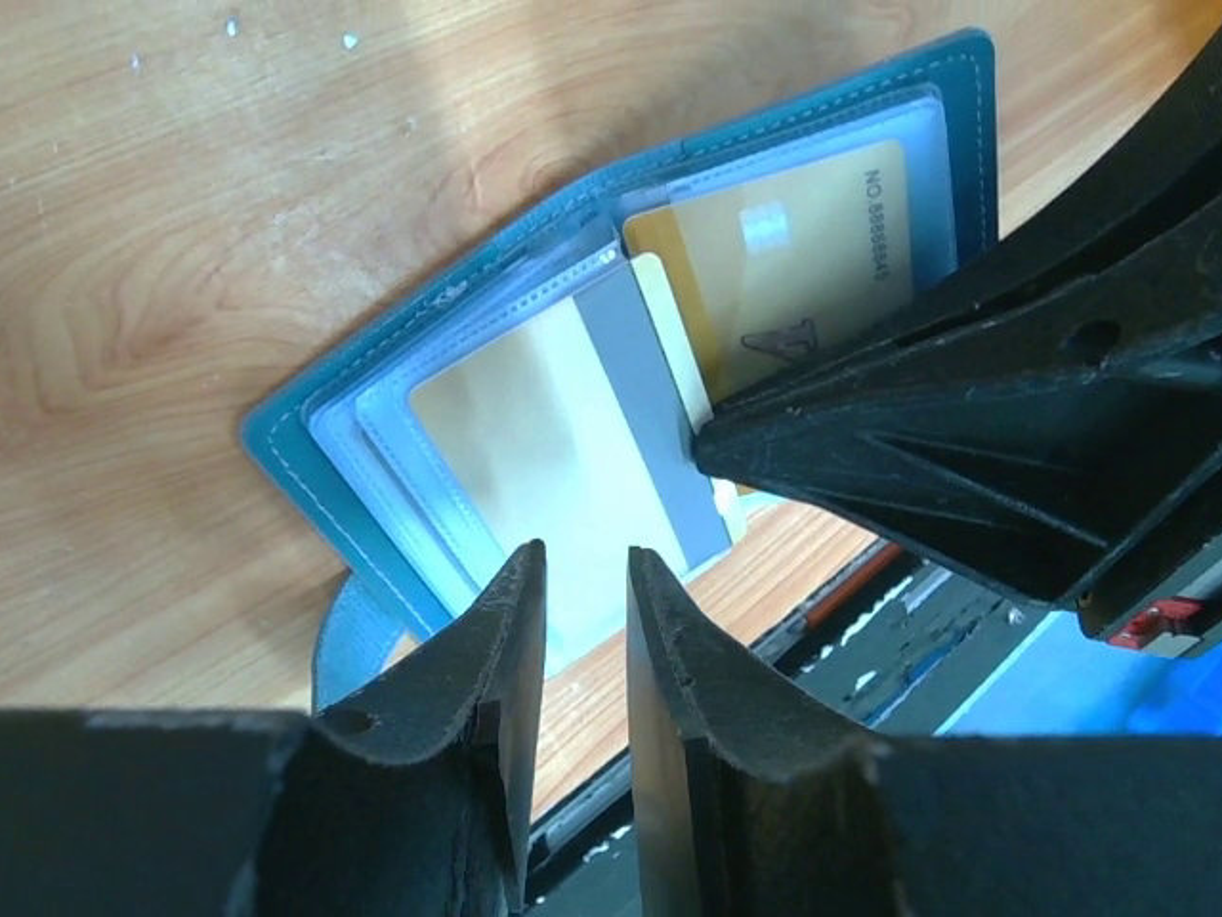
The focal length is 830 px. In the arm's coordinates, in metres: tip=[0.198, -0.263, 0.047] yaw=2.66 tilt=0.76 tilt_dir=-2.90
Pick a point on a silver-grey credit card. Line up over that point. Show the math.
Silver-grey credit card: at (533, 440)
Going straight down, the gripper lands at: (510, 508)
Error right in the picture ≈ 0.005 m
Error up in the picture ≈ 0.015 m
Picture right, in the arm's axes = (cos(yaw), sin(yaw)) = (cos(2.66), sin(2.66)) = (-0.886, 0.463)
Picture up, in the arm's axes = (-sin(yaw), cos(yaw)) = (-0.463, -0.886)
Move = error right × picture right + error up × picture up = 0.005 × (-0.886, 0.463) + 0.015 × (-0.463, -0.886) = (-0.011, -0.011) m
Target = tip + move = (0.198, -0.263) + (-0.011, -0.011) = (0.187, -0.274) m
Length of the move = √((-0.011)² + (-0.011)²) = 0.016 m
Lined up before the move (within 0.02 m)? 0.016 < 0.02, so yes
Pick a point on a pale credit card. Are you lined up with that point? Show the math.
Pale credit card: at (663, 335)
Going straight down, the gripper lands at: (510, 508)
Error right in the picture ≈ 0.031 m
Error up in the picture ≈ 0.033 m
Picture right, in the arm's axes = (cos(yaw), sin(yaw)) = (cos(2.66), sin(2.66)) = (-0.886, 0.463)
Picture up, in the arm's axes = (-sin(yaw), cos(yaw)) = (-0.463, -0.886)
Move = error right × picture right + error up × picture up = 0.031 × (-0.886, 0.463) + 0.033 × (-0.463, -0.886) = (-0.043, -0.015) m
Target = tip + move = (0.198, -0.263) + (-0.043, -0.015) = (0.155, -0.278) m
Length of the move = √((-0.043)² + (-0.015)²) = 0.046 m
Lined up (within 0.02 m)? 0.046 ≥ 0.02, so no
